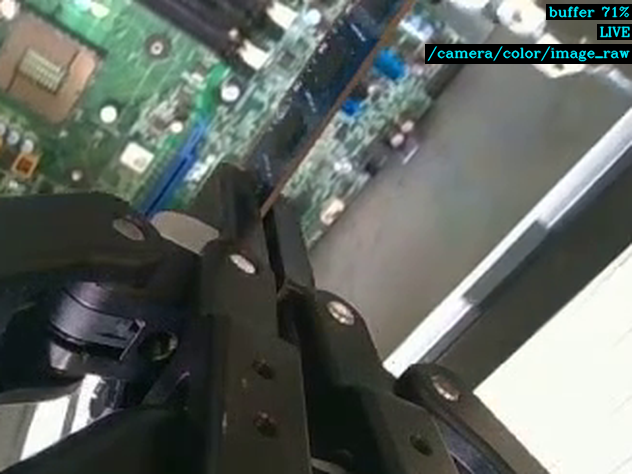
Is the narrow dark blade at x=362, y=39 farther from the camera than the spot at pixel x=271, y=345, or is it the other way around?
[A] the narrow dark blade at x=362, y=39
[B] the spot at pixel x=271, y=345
A
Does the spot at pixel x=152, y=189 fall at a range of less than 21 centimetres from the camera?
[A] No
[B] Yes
A
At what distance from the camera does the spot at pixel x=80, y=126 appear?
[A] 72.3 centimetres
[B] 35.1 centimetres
B
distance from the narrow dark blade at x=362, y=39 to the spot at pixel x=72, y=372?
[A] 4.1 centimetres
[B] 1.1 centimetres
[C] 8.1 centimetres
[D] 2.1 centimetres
C
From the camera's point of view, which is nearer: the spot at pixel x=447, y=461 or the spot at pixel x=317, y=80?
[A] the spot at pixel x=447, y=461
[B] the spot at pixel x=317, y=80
A
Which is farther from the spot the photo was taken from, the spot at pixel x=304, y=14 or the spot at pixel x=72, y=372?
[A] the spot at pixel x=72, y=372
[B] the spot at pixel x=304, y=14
B
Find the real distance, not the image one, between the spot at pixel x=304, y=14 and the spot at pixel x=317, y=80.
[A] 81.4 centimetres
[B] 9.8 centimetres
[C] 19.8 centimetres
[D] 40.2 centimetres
C
